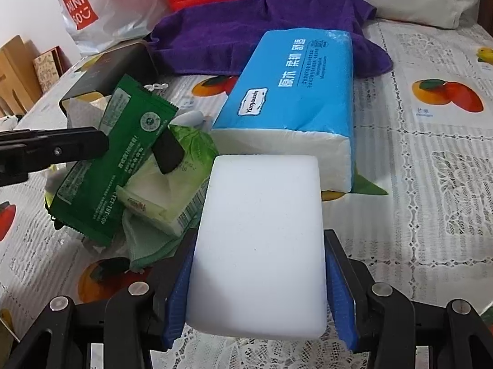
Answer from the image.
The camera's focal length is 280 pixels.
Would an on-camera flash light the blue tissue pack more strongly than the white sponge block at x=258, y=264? no
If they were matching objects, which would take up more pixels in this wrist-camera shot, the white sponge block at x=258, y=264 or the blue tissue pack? the white sponge block
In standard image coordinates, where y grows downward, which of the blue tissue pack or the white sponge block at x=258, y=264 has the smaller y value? the blue tissue pack
